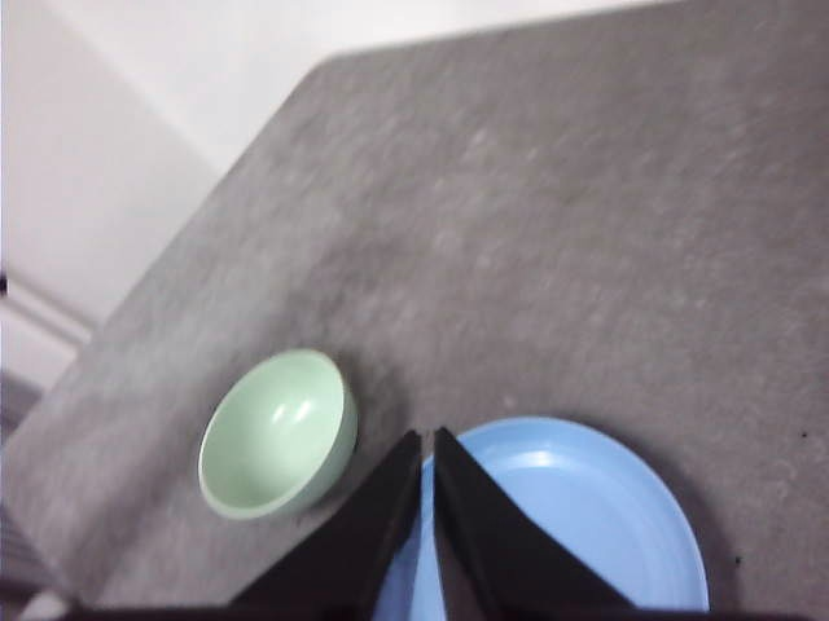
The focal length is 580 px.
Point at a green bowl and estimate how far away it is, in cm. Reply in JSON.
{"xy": [279, 434], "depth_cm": 50.8}
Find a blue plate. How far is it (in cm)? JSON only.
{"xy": [583, 519], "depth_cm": 35.3}
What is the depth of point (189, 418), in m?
0.59
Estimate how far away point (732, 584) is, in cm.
30.6
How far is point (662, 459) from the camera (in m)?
0.36
